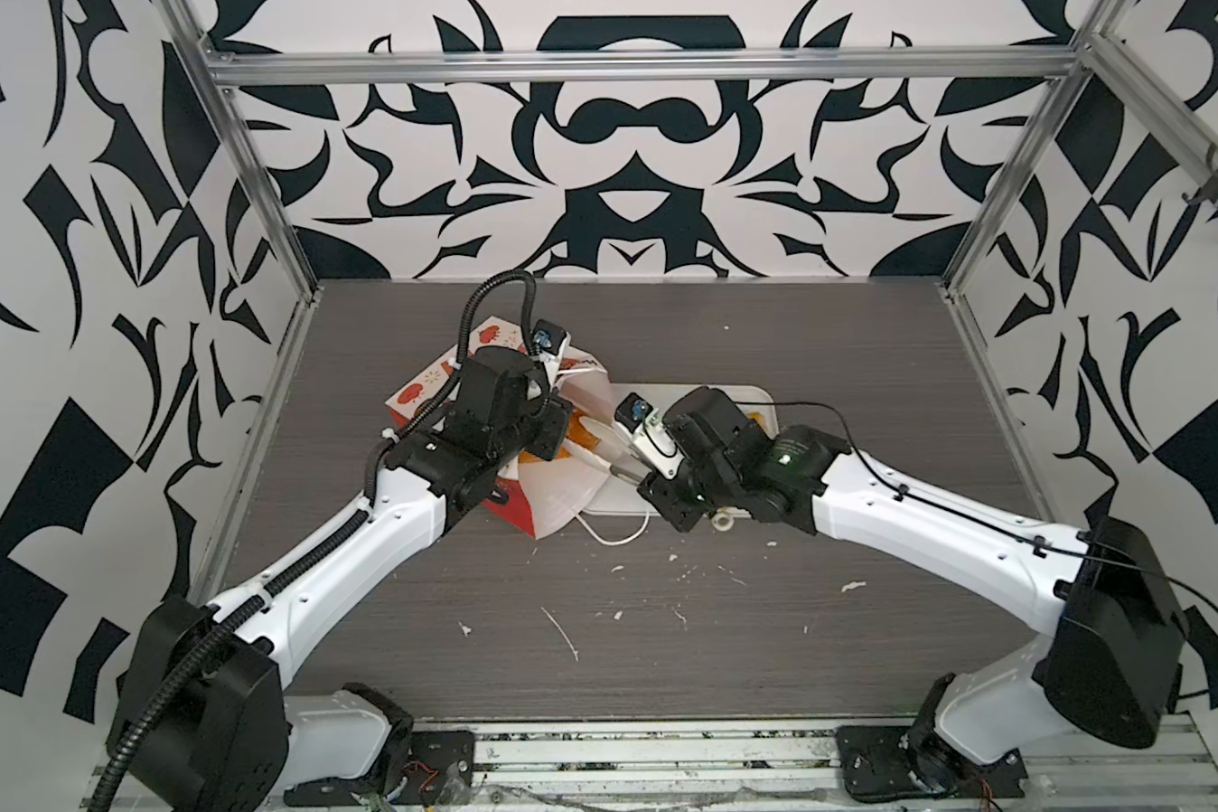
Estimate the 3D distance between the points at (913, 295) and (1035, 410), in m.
0.292
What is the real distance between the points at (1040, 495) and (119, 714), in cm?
111.8
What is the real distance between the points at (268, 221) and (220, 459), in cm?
39.4
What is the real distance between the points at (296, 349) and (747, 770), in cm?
93.6
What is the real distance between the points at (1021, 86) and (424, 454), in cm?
98.3
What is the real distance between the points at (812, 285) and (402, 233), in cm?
74.4
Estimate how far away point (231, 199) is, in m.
1.046
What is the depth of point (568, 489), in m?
0.925
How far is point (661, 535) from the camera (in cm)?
93.2
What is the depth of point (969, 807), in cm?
73.7
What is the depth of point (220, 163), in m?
1.038
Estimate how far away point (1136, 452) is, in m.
0.863
